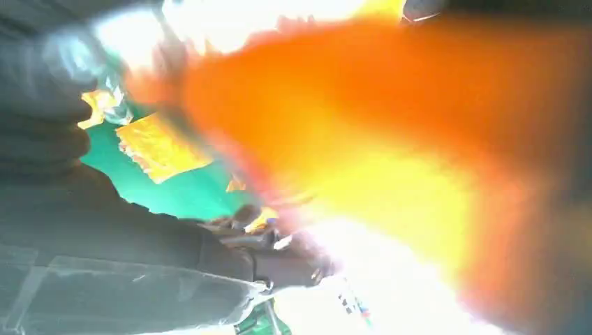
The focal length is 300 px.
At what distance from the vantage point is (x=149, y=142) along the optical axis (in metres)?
0.448

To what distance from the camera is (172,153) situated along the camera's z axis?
18.86 inches

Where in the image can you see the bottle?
(391,139)
